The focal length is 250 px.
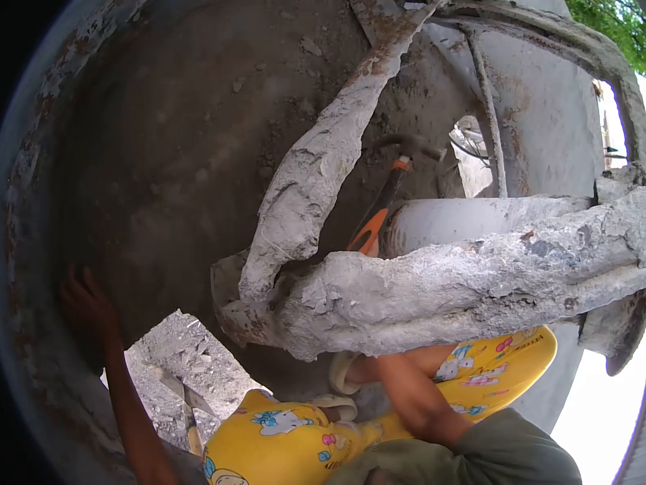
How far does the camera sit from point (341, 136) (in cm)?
15.9

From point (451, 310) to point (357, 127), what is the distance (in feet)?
0.450

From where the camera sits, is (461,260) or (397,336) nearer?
(461,260)

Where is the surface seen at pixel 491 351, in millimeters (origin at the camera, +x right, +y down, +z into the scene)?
(264, 179, 304)

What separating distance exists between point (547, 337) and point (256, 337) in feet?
1.437

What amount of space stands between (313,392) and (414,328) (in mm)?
441

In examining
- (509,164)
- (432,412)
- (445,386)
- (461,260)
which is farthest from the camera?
(509,164)

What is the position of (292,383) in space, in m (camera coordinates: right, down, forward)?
(-0.073, 0.285, 0.447)

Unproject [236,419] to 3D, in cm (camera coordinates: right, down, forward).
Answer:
(-8.7, 15.8, 17.4)

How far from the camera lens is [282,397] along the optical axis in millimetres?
434

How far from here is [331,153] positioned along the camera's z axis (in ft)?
0.511

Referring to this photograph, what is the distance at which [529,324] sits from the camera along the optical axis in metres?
0.093

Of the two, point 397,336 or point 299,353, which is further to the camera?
point 299,353

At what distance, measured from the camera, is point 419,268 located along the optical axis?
0.129 metres

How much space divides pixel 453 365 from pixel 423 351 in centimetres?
7.6

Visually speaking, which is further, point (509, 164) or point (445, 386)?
point (509, 164)

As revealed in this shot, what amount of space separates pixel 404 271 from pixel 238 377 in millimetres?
1069

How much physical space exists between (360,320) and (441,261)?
6.3 centimetres

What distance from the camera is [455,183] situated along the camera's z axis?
2.149 ft

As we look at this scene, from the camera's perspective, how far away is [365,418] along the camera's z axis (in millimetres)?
559

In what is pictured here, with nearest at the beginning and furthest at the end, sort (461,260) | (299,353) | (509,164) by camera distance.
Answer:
1. (461,260)
2. (299,353)
3. (509,164)

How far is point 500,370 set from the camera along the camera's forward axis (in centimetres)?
27.8

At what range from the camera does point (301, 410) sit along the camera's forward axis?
9.20 inches
